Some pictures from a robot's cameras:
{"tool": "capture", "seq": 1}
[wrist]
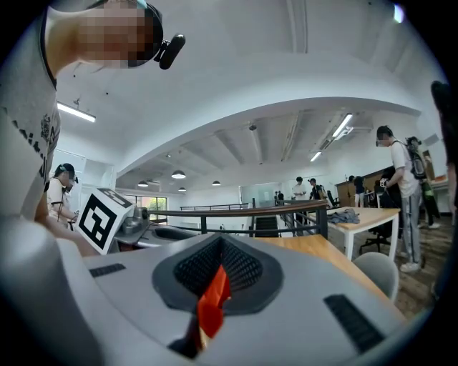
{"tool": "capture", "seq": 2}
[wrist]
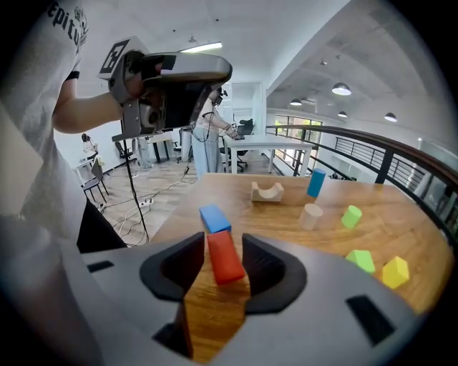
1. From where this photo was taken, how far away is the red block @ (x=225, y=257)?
approx. 10 cm
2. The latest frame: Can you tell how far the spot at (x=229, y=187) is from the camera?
approx. 27 cm
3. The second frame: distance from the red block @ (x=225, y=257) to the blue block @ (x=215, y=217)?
approx. 7 cm
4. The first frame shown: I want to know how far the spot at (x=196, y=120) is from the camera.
approx. 146 cm
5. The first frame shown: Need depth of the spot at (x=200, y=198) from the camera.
approx. 657 cm
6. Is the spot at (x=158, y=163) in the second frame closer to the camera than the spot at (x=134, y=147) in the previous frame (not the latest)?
no
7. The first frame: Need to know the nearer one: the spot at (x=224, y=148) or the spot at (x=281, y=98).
the spot at (x=281, y=98)
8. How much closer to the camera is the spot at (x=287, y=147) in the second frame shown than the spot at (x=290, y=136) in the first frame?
260 cm
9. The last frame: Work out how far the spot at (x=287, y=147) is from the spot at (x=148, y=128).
approx. 123 cm
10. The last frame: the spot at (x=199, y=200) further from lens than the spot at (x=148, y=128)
yes
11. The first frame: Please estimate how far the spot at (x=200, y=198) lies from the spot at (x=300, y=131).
approx. 612 cm
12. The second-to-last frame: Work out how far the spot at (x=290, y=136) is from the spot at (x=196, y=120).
approx. 380 cm
